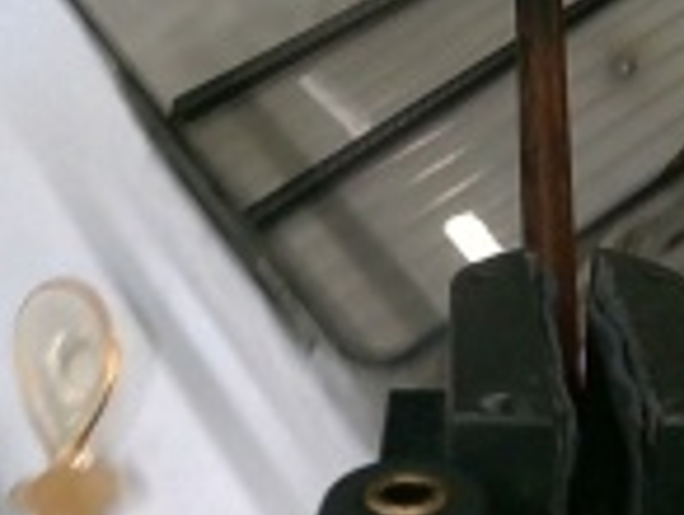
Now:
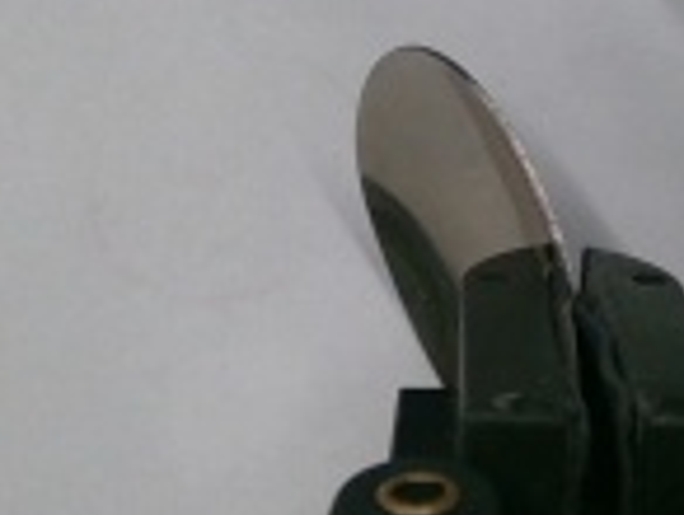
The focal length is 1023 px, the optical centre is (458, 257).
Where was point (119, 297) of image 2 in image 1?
out of view
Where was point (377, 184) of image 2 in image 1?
out of view
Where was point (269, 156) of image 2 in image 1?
out of view
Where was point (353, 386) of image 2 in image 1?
out of view
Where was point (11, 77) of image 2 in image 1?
out of view
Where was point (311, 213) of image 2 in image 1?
out of view
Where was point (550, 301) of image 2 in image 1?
on the gripper
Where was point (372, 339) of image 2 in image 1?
out of view
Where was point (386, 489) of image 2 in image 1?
on the gripper
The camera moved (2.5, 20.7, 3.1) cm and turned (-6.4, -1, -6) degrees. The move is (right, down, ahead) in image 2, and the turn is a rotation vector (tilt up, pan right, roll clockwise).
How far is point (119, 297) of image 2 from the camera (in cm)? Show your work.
Same point in image 1: out of view, so can't triangulate
Depth ≈ 12.9 cm
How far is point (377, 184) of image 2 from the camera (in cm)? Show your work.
Same point in image 1: out of view, so can't triangulate
Depth ≈ 11.7 cm
